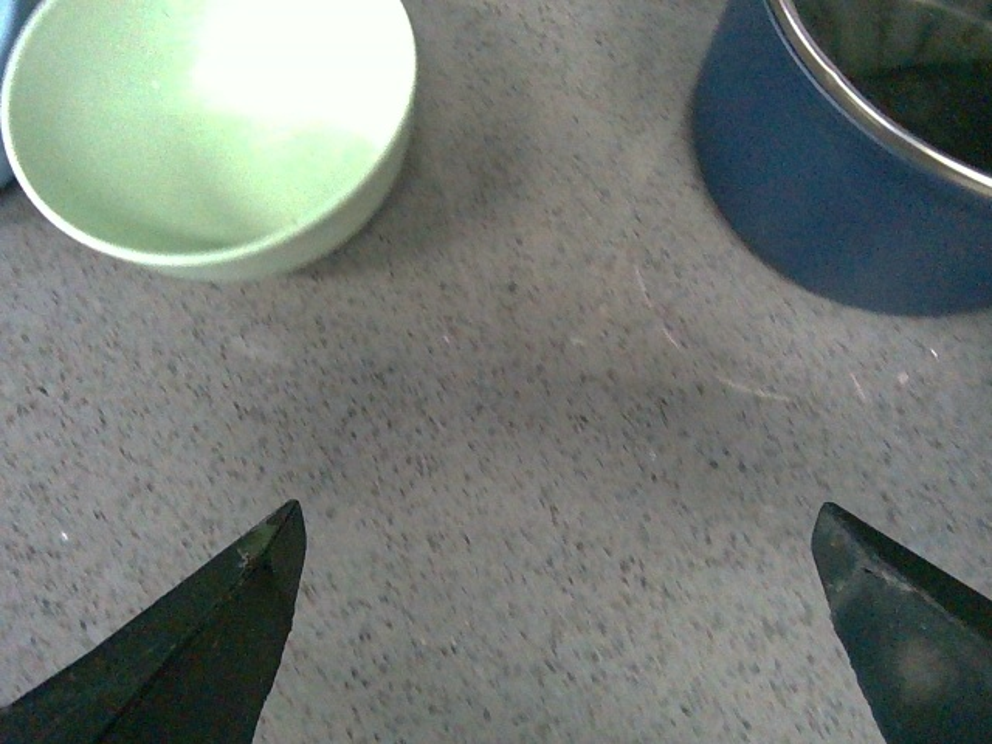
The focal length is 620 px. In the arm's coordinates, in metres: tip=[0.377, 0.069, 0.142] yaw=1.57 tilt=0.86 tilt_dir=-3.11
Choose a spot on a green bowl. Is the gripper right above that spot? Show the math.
Green bowl: pixel (210, 130)
Going straight down, the gripper lands at: (528, 558)
Gap right in the image ≈ -0.134 m
Gap up in the image ≈ 0.169 m
Image right, in the arm's axes = (cos(yaw), sin(yaw)) = (cos(1.57), sin(1.57)) = (0.001, 1.000)
Image up, in the arm's axes = (-sin(yaw), cos(yaw)) = (-1.000, 0.001)
Move = gap right · image right + gap up · image up = -0.134 · (0.001, 1.000) + 0.169 · (-1.000, 0.001) = (-0.169, -0.134) m
Goal = tip + move = (0.377, 0.069) + (-0.169, -0.134) = (0.208, -0.065) m
Length of the move = √((-0.169)² + (-0.134)²) = 0.216 m
Lined up (within 0.02 m)? 0.216 ≥ 0.02, so no
